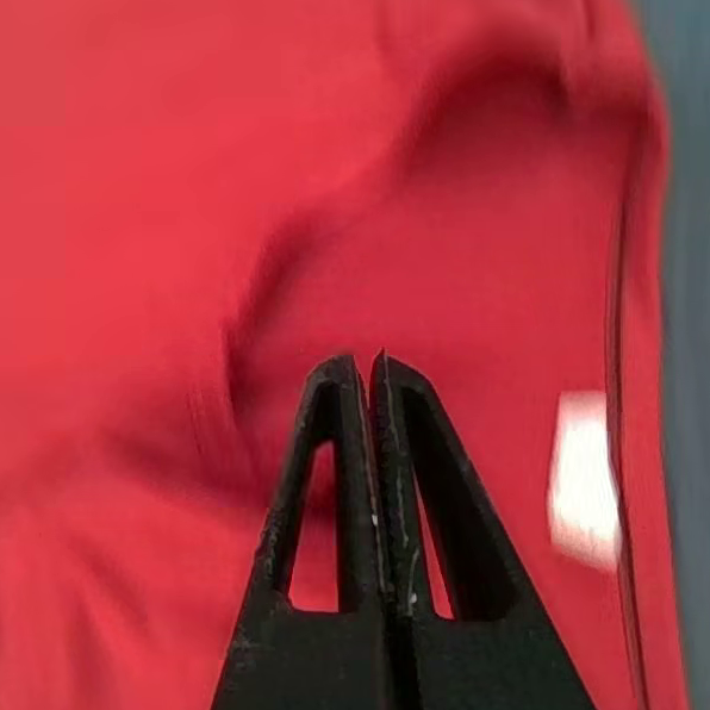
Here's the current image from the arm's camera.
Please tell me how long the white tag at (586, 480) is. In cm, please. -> 4.2 cm
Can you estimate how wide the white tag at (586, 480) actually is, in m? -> 0.015 m
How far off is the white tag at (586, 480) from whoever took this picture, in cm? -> 18.3 cm
